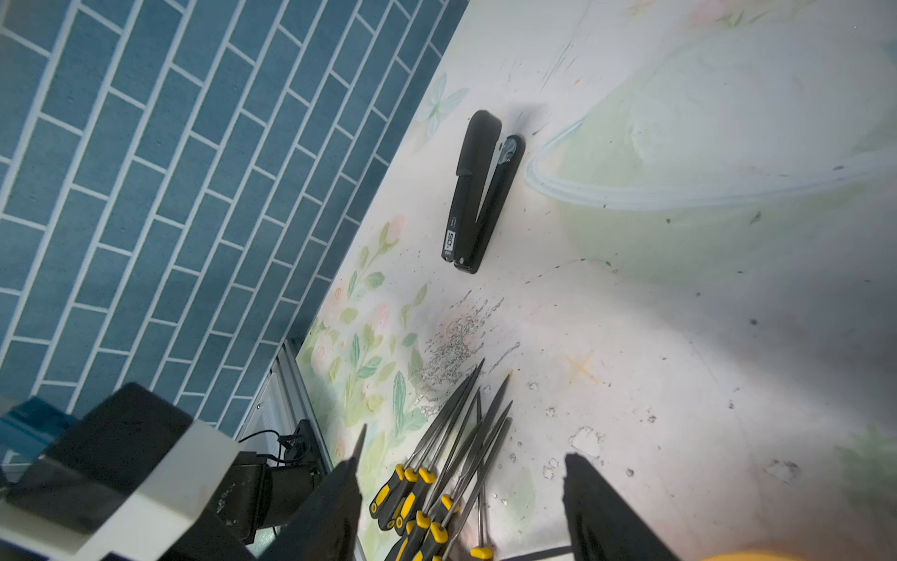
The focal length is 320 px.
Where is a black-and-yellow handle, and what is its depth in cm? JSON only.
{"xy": [397, 476], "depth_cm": 32.2}
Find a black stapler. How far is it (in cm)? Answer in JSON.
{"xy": [471, 220], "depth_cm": 33.0}
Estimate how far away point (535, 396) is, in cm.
26.0
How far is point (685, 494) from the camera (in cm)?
18.3
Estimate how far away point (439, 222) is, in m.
0.41
